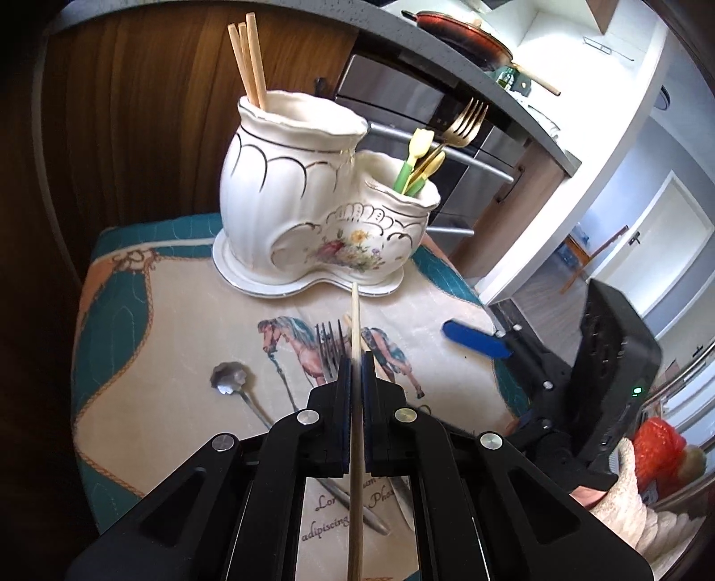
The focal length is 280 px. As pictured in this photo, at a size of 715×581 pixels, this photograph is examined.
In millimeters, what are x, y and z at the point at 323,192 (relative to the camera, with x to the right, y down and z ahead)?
(-21, -62, 157)

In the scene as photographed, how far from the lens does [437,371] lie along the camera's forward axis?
24.7 cm

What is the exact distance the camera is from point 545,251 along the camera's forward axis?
109.1 cm

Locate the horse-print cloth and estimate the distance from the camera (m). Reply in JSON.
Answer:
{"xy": [178, 313], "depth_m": 0.186}

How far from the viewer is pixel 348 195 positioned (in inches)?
7.04

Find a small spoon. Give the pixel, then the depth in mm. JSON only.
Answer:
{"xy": [230, 380], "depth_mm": 174}

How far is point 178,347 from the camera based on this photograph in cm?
17.1

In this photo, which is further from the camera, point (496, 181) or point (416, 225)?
point (496, 181)

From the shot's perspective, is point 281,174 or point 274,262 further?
point 274,262

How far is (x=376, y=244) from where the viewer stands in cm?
20.6

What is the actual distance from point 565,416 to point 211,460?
182 mm

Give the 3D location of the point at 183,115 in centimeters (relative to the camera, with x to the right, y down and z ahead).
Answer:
(-23.9, -24.6, 26.0)

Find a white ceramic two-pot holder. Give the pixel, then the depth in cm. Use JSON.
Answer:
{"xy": [312, 209], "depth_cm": 16.1}

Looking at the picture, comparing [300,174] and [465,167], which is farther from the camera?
[465,167]

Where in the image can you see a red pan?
[460, 35]

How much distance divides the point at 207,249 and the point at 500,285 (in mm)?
1288

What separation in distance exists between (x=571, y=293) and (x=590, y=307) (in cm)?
273.7

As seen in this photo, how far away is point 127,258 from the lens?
0.184 metres

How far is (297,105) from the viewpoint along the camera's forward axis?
165 mm

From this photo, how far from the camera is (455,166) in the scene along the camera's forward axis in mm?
576

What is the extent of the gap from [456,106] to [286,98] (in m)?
0.440

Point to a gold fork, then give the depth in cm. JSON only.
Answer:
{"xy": [462, 122], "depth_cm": 22.2}

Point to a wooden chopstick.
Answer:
(356, 322)
